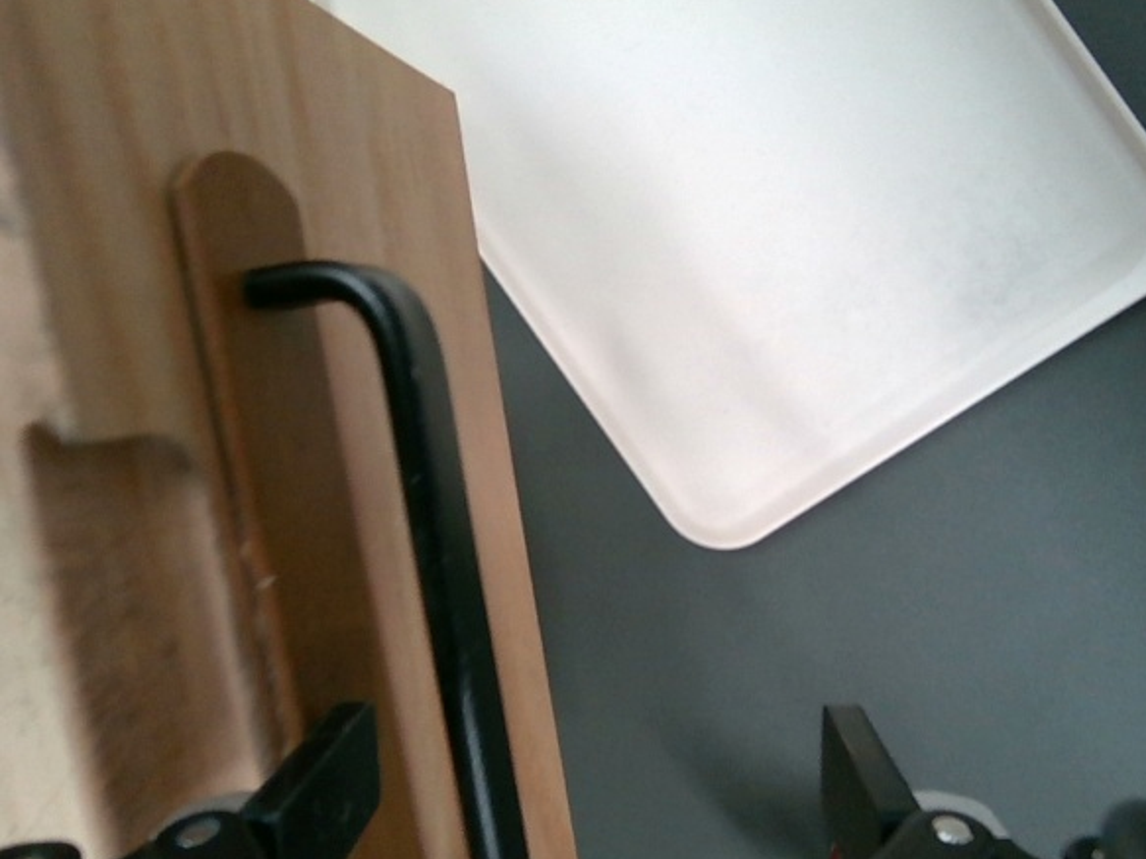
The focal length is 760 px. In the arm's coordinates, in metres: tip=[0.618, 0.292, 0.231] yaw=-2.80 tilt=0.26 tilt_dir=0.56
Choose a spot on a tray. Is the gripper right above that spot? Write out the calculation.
Tray: pixel (793, 221)
Where the gripper would land: (743, 475)
Gap right in the picture ≈ 0.023 m
Gap up in the picture ≈ 0.124 m
Picture right, in the arm's axes = (cos(yaw), sin(yaw)) = (cos(-2.80), sin(-2.80)) = (-0.942, -0.335)
Picture up, in the arm's axes = (-sin(yaw), cos(yaw)) = (0.335, -0.942)
Move = gap right × picture right + gap up × picture up = 0.023 × (-0.942, -0.335) + 0.124 × (0.335, -0.942) = (0.020, -0.125) m
Target = tip + move = (0.618, 0.292) + (0.020, -0.125) = (0.638, 0.167) m
Distance to move = √(0.020² + (-0.125)²) = 0.127 m
Lined up (within 0.02 m)? 0.127 ≥ 0.02, so no
